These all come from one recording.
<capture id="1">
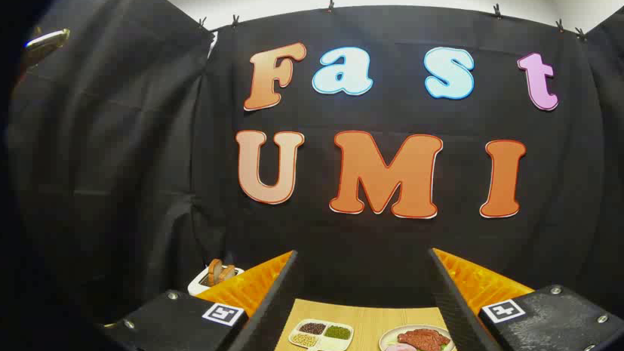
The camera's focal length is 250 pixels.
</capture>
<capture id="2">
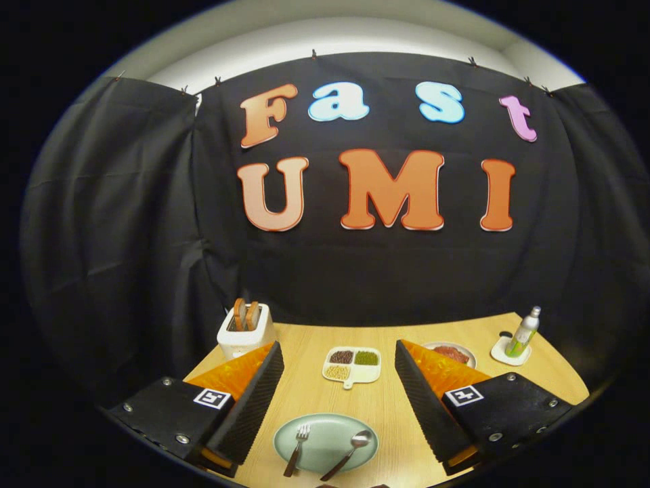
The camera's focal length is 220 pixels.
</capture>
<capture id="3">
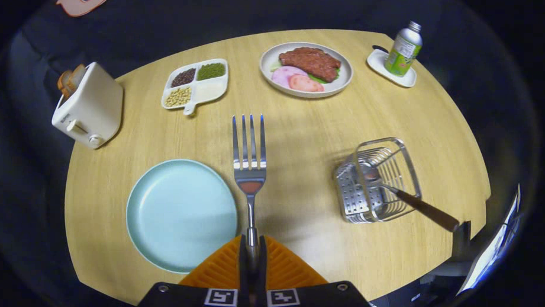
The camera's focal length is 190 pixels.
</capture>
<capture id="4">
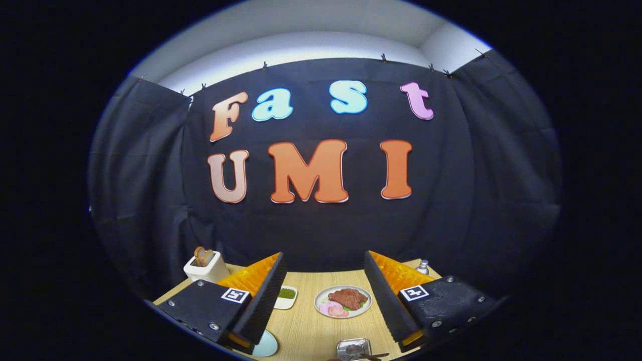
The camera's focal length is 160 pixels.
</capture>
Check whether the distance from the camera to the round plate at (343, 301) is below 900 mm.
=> yes
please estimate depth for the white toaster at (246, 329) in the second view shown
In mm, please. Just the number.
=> 523
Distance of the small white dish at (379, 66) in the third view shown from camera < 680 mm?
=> yes
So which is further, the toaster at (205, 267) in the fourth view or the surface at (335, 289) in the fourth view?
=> surface at (335, 289) in the fourth view
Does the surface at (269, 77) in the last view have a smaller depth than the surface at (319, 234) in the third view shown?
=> no
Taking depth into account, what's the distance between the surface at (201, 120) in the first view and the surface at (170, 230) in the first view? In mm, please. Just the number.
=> 587
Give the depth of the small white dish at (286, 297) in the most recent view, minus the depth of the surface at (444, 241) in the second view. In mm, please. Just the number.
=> -231
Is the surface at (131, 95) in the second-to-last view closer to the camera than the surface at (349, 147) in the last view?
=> yes
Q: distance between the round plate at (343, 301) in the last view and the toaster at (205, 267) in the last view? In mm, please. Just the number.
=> 513
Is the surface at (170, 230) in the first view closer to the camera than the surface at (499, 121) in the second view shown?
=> no
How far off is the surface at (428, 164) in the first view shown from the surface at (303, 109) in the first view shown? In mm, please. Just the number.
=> 507
